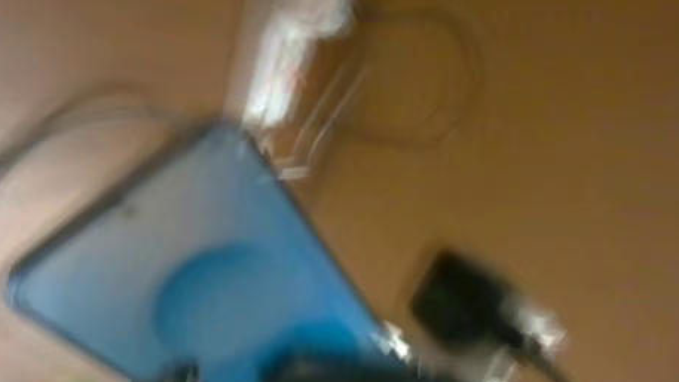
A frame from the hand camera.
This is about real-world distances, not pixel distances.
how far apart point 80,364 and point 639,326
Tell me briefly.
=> Straight-line distance, point 80,364 to point 639,326: 82.0 cm.
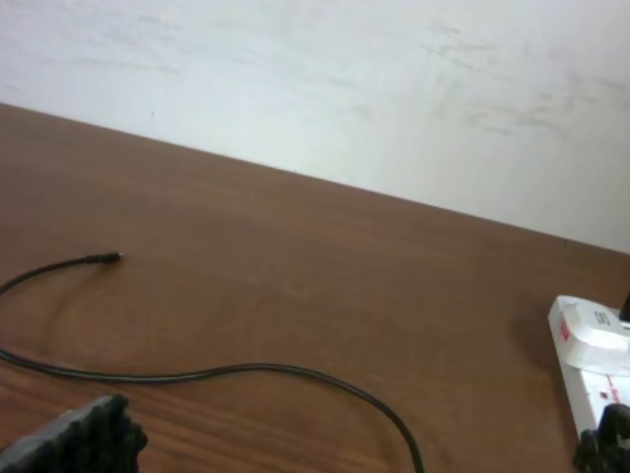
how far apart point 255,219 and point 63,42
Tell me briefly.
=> Straight-line distance, point 255,219 to point 63,42: 35.4 cm.
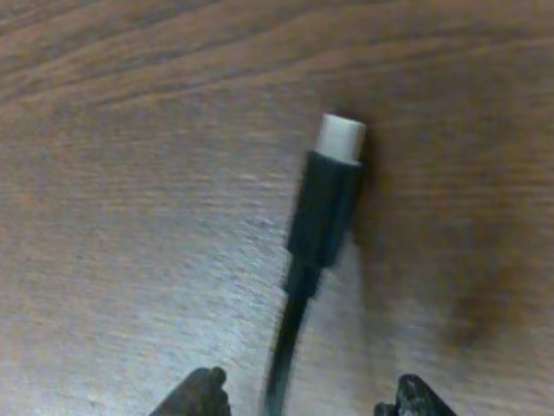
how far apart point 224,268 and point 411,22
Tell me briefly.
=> Straight-line distance, point 224,268 to point 411,22: 6.8 cm.
